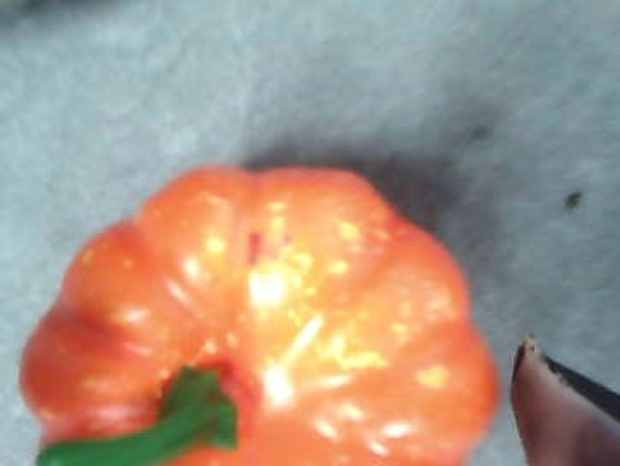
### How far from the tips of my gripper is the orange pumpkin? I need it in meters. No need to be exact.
0.01 metres.

